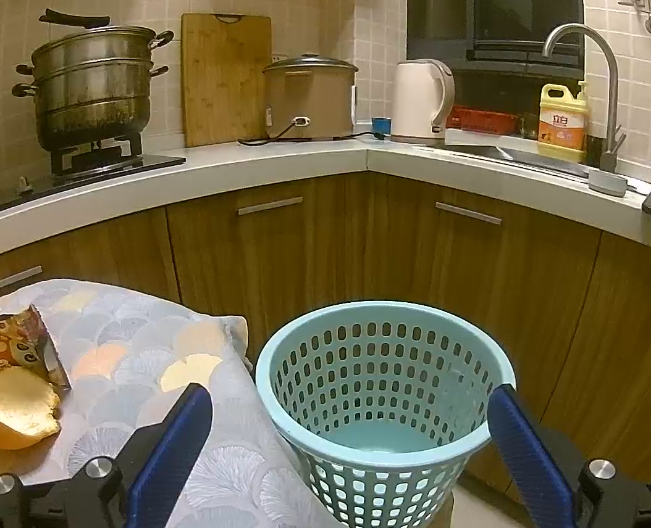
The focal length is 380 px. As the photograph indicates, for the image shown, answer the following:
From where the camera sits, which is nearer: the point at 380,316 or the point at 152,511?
the point at 152,511

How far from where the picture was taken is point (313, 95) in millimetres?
936

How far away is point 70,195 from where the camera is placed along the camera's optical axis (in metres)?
0.47

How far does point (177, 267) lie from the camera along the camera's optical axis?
2.055 ft

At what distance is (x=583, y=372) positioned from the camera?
0.53 meters

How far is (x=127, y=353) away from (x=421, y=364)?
36.8cm

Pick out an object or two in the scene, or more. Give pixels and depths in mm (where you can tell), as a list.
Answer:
- draped cloth (207,477): 194 mm
- peel (15,409)
- basket (386,384): 522 mm

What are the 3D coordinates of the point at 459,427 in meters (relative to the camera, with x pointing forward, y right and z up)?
(0.436, 0.171, -0.211)

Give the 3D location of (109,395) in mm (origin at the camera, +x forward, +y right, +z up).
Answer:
(251, -172, -99)

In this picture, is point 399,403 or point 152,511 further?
point 399,403

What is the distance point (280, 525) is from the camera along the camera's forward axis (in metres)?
0.17

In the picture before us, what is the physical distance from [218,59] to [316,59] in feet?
1.13

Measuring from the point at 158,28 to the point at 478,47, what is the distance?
3.452ft

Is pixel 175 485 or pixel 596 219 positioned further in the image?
pixel 596 219

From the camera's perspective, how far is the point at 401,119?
0.98 m

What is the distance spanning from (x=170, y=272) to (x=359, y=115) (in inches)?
36.73

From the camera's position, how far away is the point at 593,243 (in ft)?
1.57

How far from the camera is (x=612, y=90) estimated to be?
655mm
